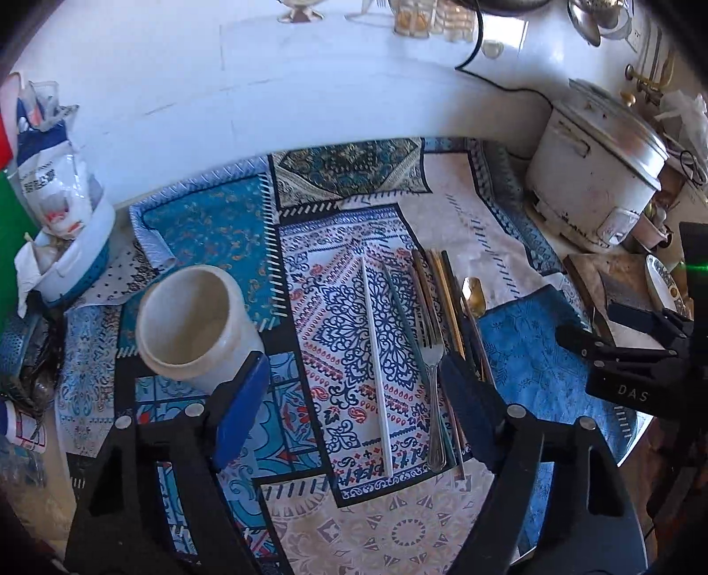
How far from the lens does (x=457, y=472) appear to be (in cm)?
19.0

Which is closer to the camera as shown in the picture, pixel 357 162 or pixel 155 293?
pixel 155 293

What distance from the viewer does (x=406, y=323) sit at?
0.273m

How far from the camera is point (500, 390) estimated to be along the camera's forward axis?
0.772ft

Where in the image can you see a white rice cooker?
[598,177]

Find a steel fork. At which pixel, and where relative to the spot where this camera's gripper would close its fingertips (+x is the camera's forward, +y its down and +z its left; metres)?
(432,389), offset (0.104, 0.063, -0.073)

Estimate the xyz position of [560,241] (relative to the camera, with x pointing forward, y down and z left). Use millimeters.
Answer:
(376, -76, -364)

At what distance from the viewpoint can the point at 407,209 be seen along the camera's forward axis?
0.373 meters

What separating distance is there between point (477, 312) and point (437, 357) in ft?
0.244

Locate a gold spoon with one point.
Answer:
(474, 290)

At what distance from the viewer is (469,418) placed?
7.9 centimetres

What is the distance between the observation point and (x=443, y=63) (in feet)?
0.914

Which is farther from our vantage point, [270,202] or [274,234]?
[270,202]

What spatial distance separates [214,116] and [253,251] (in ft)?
0.645

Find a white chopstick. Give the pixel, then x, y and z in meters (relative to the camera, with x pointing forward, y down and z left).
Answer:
(376, 367), at (0.242, 0.076, -0.020)

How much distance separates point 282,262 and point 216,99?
23.8 centimetres

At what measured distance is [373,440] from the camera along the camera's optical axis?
0.207 m

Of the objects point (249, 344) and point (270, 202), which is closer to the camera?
point (249, 344)

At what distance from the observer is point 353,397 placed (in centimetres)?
22.8

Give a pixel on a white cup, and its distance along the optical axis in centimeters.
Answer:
(190,323), 19.1 centimeters

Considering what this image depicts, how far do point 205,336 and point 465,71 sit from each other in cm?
46.3

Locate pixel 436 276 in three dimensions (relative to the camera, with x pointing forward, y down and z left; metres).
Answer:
(0.300, -0.009, -0.093)
